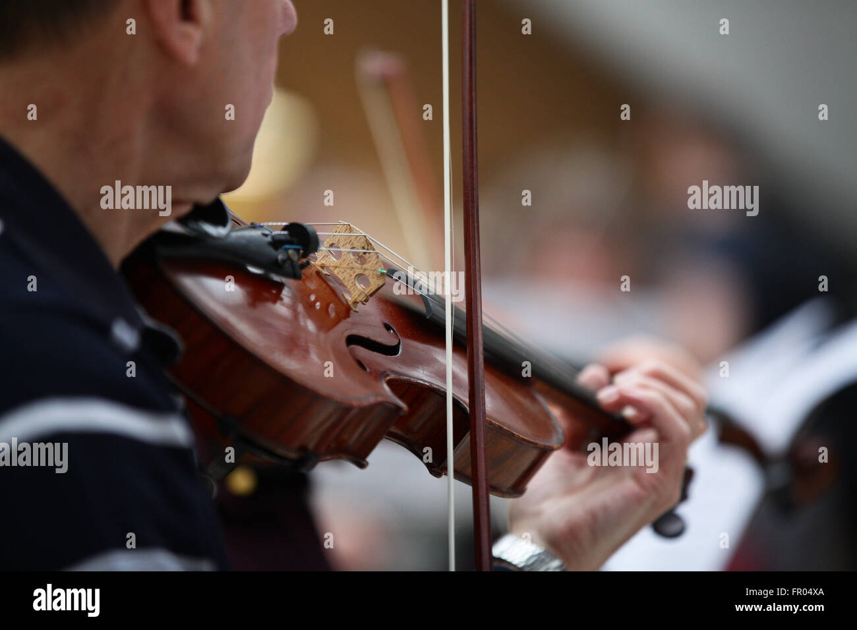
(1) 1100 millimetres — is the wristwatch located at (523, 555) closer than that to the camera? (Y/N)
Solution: Y
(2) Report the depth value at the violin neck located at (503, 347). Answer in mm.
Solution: 654
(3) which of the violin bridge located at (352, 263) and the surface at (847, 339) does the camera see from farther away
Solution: surface at (847, 339)
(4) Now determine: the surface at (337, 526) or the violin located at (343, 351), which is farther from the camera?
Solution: surface at (337, 526)
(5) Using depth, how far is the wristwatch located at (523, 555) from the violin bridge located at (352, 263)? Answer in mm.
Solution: 223
